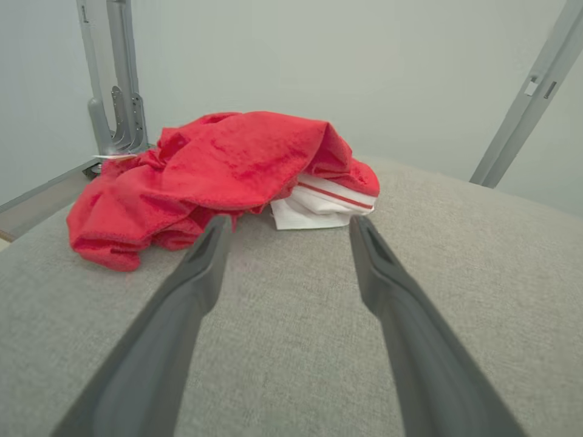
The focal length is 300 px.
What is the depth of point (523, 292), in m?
0.247
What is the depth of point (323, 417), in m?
0.163
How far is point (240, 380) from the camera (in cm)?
17.2
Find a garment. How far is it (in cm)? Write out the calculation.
Pixel: (220, 158)
Endpoints: (68, 214), (351, 154)
Span in the image = √((351 − 68)² + (214 − 154)²) = 289 px
Physical span ≈ 22.5 cm
Depth = focal length × physical span ÷ span in the image = 300 × 22.5 ÷ 289 = 23.4 cm
